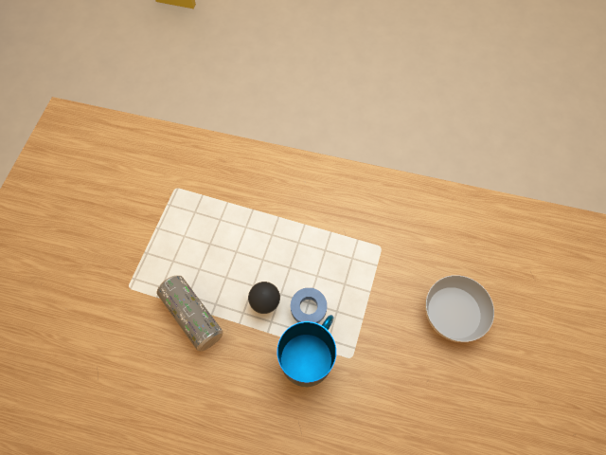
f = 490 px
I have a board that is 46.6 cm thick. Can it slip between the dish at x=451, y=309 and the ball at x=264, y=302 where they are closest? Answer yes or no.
no

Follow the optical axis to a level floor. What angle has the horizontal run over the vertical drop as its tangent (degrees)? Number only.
24

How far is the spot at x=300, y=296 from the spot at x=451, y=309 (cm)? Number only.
27.3

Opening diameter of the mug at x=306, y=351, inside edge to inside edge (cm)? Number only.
9.1

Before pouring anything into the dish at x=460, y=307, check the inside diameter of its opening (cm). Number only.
11.6

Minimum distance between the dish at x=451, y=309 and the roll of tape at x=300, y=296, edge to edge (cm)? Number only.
17.2

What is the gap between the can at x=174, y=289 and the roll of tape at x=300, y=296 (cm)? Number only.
12.3

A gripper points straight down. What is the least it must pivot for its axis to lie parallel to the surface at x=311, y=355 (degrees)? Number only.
90

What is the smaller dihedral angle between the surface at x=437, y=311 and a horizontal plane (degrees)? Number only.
0

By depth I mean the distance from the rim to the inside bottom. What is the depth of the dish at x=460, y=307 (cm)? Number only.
3.5

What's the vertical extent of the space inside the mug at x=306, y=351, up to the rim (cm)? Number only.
8.4

